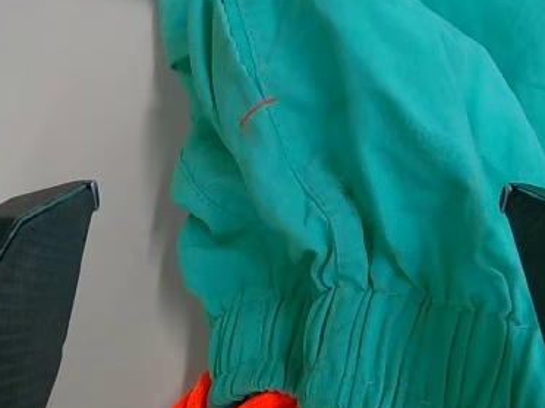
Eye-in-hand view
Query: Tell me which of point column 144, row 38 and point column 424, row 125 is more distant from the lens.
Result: point column 144, row 38
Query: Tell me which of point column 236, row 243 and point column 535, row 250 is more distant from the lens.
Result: point column 236, row 243
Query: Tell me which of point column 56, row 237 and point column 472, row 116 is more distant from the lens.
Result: point column 472, row 116
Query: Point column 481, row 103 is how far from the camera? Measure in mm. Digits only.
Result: 140
